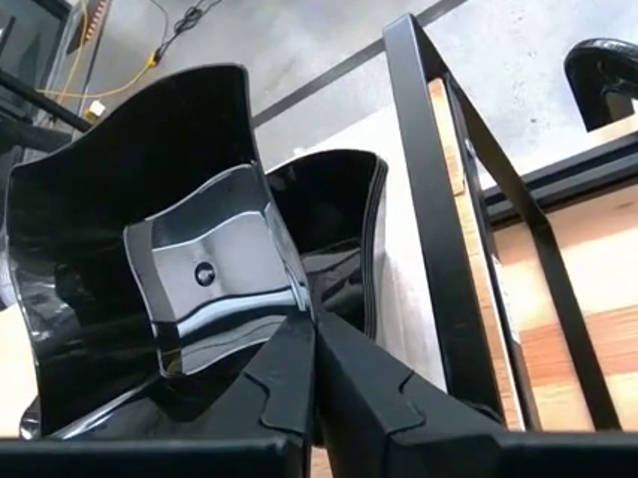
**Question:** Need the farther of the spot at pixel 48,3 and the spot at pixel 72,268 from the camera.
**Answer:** The spot at pixel 48,3

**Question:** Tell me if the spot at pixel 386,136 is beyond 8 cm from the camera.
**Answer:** Yes

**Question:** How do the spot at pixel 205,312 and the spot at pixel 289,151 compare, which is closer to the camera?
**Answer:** The spot at pixel 205,312

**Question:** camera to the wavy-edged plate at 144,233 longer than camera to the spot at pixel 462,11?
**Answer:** No

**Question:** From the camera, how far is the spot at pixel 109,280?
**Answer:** 15.0 cm

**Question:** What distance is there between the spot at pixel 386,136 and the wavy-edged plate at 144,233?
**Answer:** 10.2 cm

